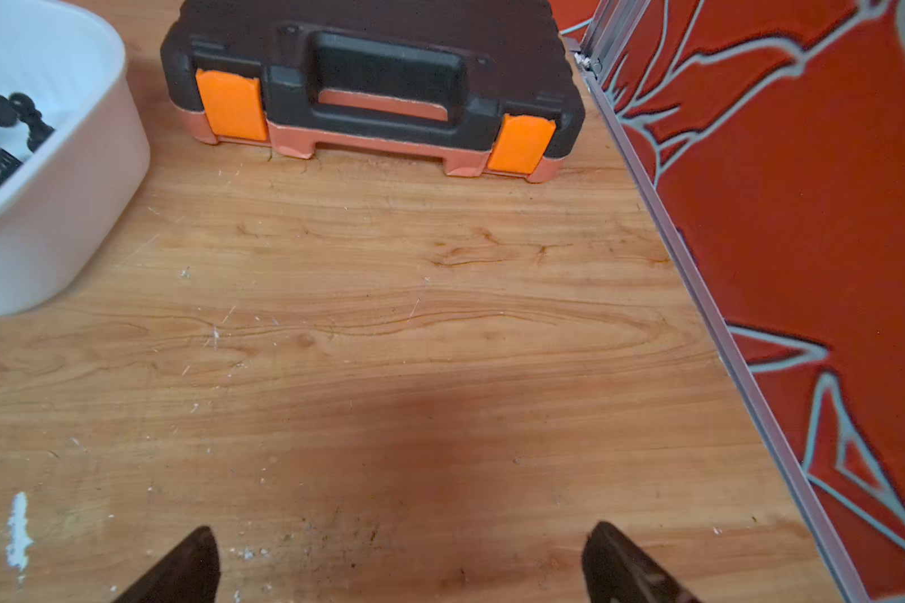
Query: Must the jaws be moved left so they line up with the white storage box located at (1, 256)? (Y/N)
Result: Y
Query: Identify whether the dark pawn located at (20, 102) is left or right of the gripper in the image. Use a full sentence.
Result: With respect to the fingers, the dark pawn located at (20, 102) is located on the left.
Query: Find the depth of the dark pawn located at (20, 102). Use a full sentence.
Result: Seen from the camera, the dark pawn located at (20, 102) lies at a depth of 21.9cm.
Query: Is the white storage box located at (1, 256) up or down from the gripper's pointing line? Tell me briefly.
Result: The gripper should go up.
